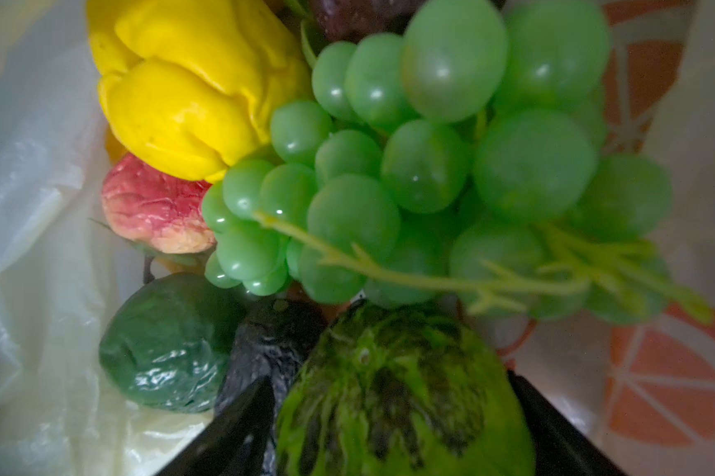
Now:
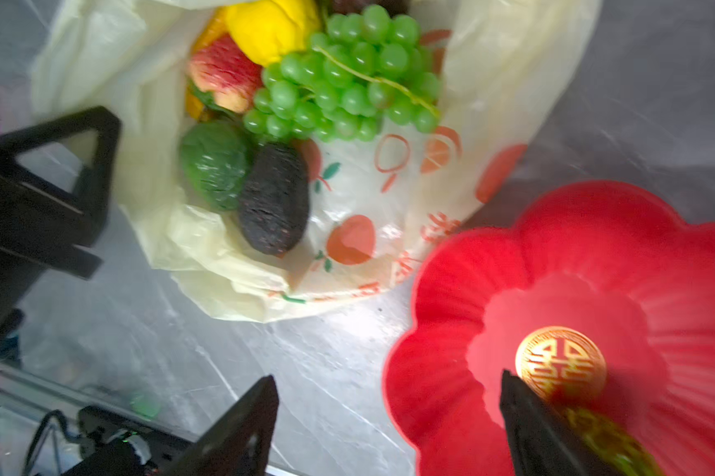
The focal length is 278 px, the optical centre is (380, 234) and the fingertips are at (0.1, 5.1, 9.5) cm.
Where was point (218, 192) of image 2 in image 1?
[183, 406]
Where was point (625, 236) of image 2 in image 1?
out of view
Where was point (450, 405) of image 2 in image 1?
out of view
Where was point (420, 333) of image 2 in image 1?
out of view
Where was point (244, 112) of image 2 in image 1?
[207, 251]
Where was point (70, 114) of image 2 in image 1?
out of view
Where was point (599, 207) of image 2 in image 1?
out of view
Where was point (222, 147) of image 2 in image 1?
[166, 347]
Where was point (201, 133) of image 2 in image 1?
[128, 329]
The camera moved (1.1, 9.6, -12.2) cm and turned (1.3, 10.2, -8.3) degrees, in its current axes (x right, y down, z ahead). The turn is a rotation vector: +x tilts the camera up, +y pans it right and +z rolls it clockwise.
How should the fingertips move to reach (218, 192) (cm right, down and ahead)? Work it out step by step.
Same point in image 1: (183, 406)
Lens distortion: small
Corrected for the turn = (183, 406) rotated by (-1.3, -10.2, 8.3) degrees = (63, 406)
Parallax in y = 406 - 192 = 214 px
Pixels from centre = 406 - 234 = 172 px
Depth = (focal length * move down - pixels from centre * move ahead) / parallax = (278 * 9.6 - 172 * (-12.2)) / 214 = (2668.8 - (-2098.4)) / 214 = 4767.2 / 214 = 22.3 cm
Right of the camera: about -13.0 cm
Down from the camera: about -3.2 cm
From the fingertips = (right, down, depth) - fingertips = (-13.0, -3.2, 22.3) - (0.1, 5.1, 9.5) = (-13.1, -8.3, 12.8) cm
Between the fingers? no
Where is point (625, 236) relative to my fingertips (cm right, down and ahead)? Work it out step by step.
Same point in image 1: out of view, so can't triangulate
Depth by eye: about 17.2 cm
Right of the camera = (x - centre x) * depth / focal length = (625 - 380) * 17.2 / 278 = 15.2 cm
Down from the camera = (y - centre y) * depth / focal length = (236 - 234) * 17.2 / 278 = 0.1 cm
From the fingertips = (right, down, depth) - fingertips = (15.2, 0.1, 17.2) - (0.1, 5.1, 9.5) = (15.1, -5.0, 7.7) cm
Between the fingers? no
